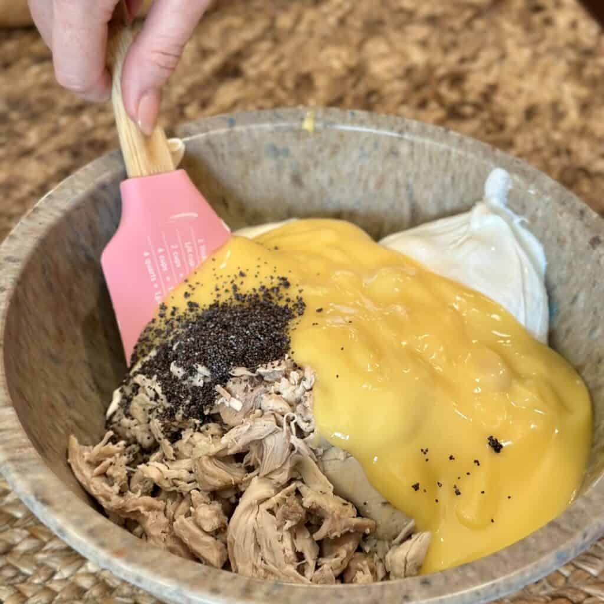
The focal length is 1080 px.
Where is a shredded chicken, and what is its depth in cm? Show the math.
Position in the image: (245, 483)
Endpoints: (71, 437), (426, 548)
Size in pixels = sqrt((426 - 71)^2 + (548 - 437)^2) = 372 px
Real size ≈ 14.6 cm
Depth = focal length * real size / size in pixels = 1080 * 14.6 / 372 = 42.4 cm
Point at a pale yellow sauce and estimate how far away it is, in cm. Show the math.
Position in the image: (423, 386)
Endpoints: (263, 235), (559, 512)
Size in pixels = sqrt((559 - 263)^2 + (512 - 235)^2) = 405 px
Real size ≈ 16.5 cm
Depth = focal length * real size / size in pixels = 1080 * 16.5 / 405 = 44.0 cm
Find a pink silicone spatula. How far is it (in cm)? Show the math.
Position in the image: (151, 215)
Endpoints: (120, 2), (130, 357)
Size in pixels = sqrt((130 - 120)^2 + (357 - 2)^2) = 355 px
Real size ≈ 15.8 cm
Depth = focal length * real size / size in pixels = 1080 * 15.8 / 355 = 48.1 cm
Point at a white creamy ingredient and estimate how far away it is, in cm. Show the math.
Position in the image: (478, 253)
Endpoints: (236, 231), (543, 272)
Size in pixels = sqrt((543 - 236)^2 + (272 - 231)^2) = 310 px
Real size ≈ 14.2 cm
Depth = focal length * real size / size in pixels = 1080 * 14.2 / 310 = 49.5 cm
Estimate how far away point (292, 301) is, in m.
0.458
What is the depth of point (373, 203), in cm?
53.5
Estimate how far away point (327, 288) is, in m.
0.466
